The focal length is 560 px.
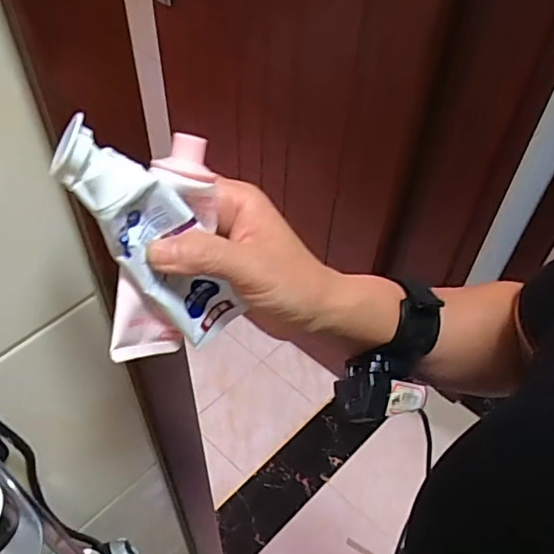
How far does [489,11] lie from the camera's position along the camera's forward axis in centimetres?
100.4

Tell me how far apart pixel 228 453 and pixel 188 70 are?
41.55 inches

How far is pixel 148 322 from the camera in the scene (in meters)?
0.315

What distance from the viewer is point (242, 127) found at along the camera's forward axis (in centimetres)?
184.0

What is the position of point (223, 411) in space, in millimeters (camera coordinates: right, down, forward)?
(-160, 402, 1638)

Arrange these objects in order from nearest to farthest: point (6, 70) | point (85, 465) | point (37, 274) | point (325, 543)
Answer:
1. point (6, 70)
2. point (37, 274)
3. point (85, 465)
4. point (325, 543)

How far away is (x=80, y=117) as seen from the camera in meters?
0.256

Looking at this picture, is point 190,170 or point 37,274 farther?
point 37,274

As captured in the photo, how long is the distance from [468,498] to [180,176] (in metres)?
0.327

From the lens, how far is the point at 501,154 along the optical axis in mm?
1069

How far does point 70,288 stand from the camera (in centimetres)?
37.9

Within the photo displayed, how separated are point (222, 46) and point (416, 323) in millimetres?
1273

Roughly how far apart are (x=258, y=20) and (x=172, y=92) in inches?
14.92

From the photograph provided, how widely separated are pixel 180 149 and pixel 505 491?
1.103 ft

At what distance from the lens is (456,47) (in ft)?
3.480

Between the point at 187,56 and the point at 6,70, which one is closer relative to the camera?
the point at 6,70

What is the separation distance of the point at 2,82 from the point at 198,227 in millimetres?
114

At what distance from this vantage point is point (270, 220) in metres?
0.326

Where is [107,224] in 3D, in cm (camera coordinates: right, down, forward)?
(-8.0, -2.4, 26.7)

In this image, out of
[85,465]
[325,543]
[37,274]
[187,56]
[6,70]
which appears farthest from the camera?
[187,56]

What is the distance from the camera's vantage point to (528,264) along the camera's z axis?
1237 millimetres

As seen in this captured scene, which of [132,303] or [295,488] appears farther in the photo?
[295,488]

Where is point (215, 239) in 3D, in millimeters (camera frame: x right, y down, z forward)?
(-32, -18, 296)
